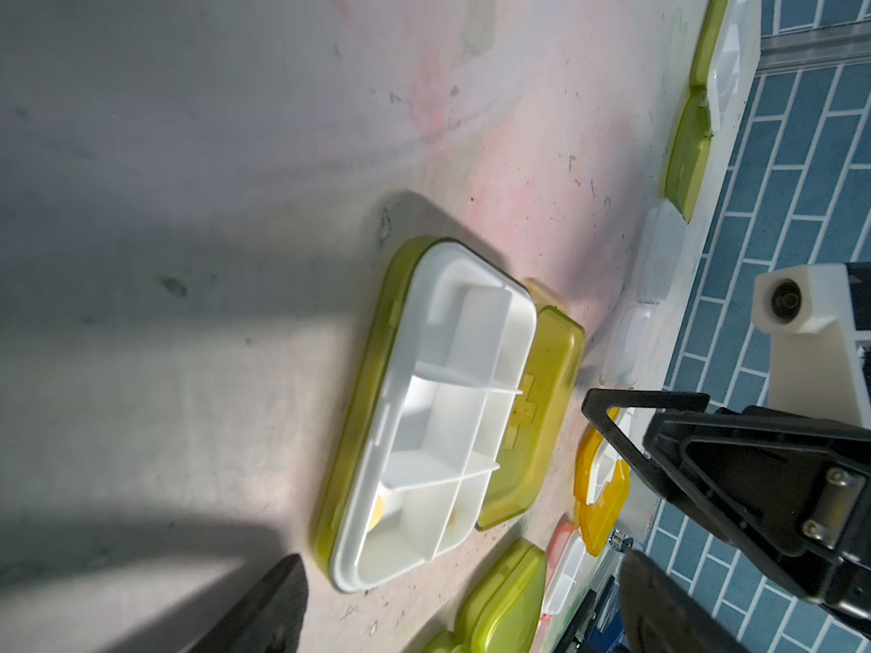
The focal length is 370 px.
Query: To nudge the green lid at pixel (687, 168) with the gripper, which way should the gripper head, left or right, from the camera's view?
Result: right
Query: Would you be wrong to say the green lid is in neither the centre nor the right of the picture?
Result: yes
